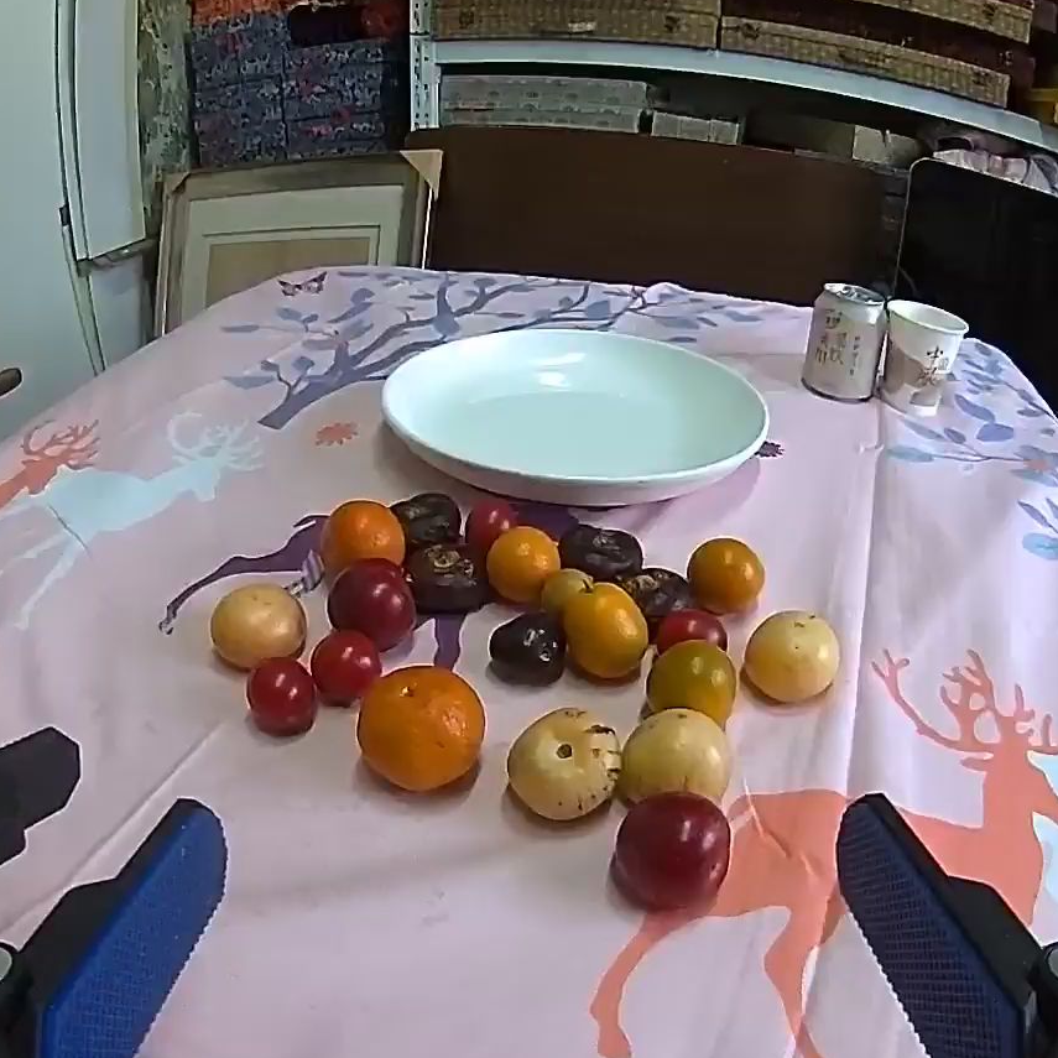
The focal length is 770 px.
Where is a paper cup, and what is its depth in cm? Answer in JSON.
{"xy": [923, 335], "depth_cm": 53.4}
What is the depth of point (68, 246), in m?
1.279
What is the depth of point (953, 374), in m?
0.642
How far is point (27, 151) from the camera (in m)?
1.084
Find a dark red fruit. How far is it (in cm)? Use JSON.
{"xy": [668, 860], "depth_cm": 24.0}
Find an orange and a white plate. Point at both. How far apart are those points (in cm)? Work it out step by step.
Orange: at (421, 720), depth: about 27.6 cm
White plate: at (531, 413), depth: about 53.6 cm
Difference in the image plane: about 17.9 cm
Depth difference = 53.6 - 27.6 = 26.0 cm
Distance = sqrt(difference in the image plane^2 + depth difference^2) = sqrt(17.9^2 + 26.0^2) = 31.6 cm
